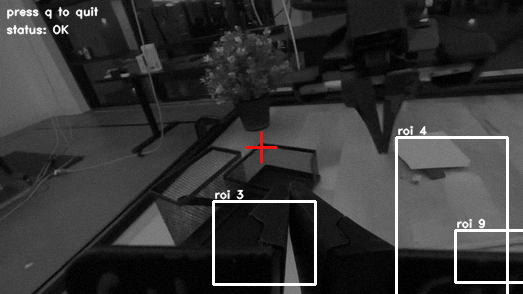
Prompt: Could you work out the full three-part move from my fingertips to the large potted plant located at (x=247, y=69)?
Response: 4.2 centimetres to the left, 2.6 centimetres up and 43.3 centimetres forward from the fingertips.

